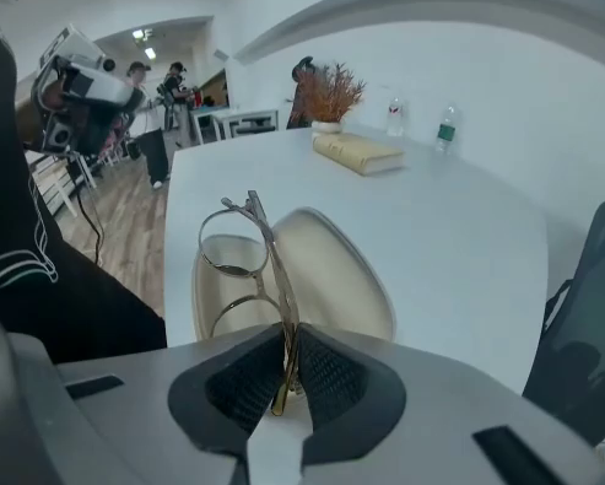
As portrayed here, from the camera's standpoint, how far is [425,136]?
2.294 ft

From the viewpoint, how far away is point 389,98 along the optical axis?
0.745m

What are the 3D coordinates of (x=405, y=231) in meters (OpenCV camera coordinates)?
(0.158, -0.016, 0.265)

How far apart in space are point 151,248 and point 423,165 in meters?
1.732

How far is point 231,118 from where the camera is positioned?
1.502 meters

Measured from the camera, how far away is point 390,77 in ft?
2.220

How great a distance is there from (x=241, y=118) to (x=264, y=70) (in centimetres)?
68.5

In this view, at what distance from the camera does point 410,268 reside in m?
0.215

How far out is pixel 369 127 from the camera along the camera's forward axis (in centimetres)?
91.1

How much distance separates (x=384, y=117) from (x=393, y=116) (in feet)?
0.378

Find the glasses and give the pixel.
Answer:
(269, 257)

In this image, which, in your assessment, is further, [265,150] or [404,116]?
[404,116]

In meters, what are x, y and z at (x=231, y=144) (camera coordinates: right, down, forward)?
(-0.265, -0.369, 0.616)

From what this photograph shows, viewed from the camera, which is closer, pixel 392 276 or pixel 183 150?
pixel 392 276

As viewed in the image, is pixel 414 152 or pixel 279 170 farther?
pixel 414 152

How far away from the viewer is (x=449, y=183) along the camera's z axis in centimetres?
40.9

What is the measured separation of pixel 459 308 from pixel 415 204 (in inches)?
8.47

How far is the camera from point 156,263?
1.107 metres
